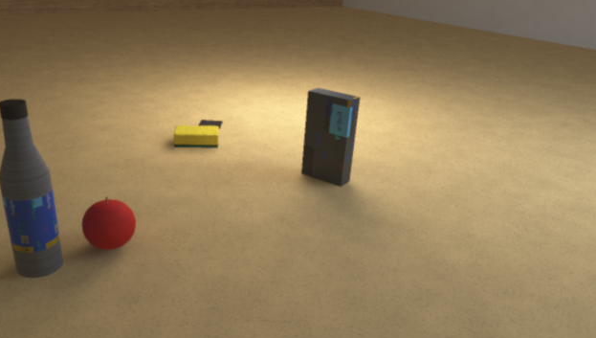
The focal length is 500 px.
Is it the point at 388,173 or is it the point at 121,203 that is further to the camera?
the point at 388,173

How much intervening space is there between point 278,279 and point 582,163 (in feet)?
2.773

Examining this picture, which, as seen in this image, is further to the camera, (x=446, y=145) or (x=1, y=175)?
(x=446, y=145)

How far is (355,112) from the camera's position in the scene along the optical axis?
3.072 ft

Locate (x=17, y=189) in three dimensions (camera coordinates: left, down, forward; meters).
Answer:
(0.341, 0.024, 0.592)

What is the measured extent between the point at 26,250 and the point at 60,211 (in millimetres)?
192

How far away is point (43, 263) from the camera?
64.2cm

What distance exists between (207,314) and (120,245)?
18.7cm

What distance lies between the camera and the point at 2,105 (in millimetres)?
566

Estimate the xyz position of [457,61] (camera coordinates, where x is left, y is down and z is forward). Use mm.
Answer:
(-682, -458, 2235)

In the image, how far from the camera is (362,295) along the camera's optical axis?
0.670 meters

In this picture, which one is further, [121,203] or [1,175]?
[121,203]

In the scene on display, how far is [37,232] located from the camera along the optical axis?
2.041 feet

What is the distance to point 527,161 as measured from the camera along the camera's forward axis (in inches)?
46.21

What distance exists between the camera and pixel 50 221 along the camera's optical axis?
0.633m

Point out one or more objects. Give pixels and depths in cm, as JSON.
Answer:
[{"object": "box", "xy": [329, 135], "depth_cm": 95.5}, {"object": "sponge", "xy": [196, 136], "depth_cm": 110.2}, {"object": "bottle", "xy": [28, 196], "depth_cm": 60.0}]

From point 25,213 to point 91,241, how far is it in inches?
4.30

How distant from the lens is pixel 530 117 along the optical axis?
150.6 centimetres
